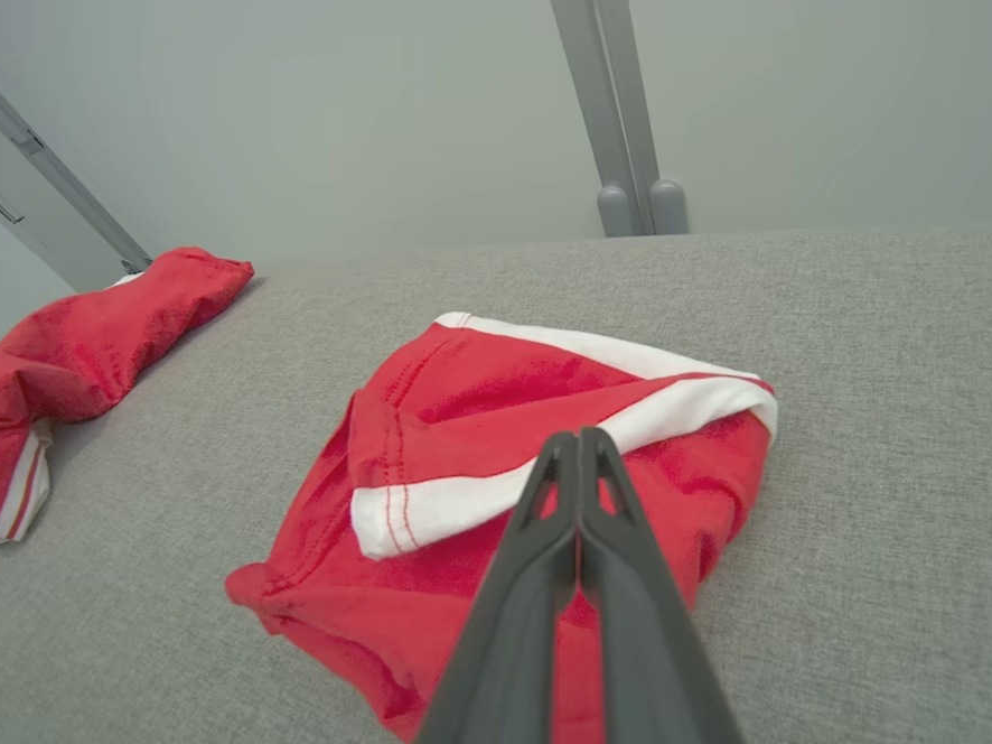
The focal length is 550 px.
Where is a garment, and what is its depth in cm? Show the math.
Location: (62, 368)
Opposite edges: (2, 339), (90, 417)
Size in the image = √((90 - 2)² + (417 - 339)²) = 118 px
Real size ≈ 8.1 cm
Distance = focal length · real size / size in the image = 550 · 8.1 / 118 = 37.8 cm
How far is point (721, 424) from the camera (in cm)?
18.9
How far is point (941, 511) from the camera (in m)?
0.183
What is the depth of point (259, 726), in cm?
20.4
